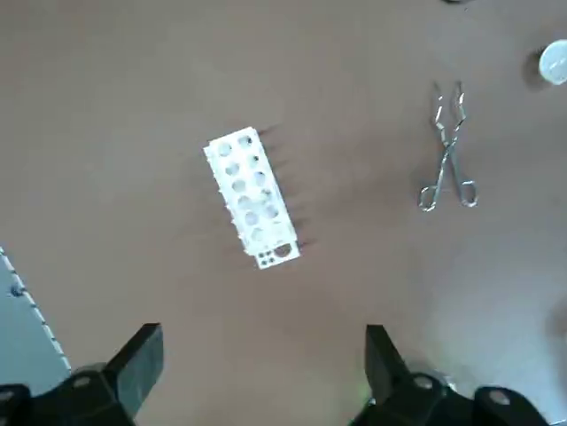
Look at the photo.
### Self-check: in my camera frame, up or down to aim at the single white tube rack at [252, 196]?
up

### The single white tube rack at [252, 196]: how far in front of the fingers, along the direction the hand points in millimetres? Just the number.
397

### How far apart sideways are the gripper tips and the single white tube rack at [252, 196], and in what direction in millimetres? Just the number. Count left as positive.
51

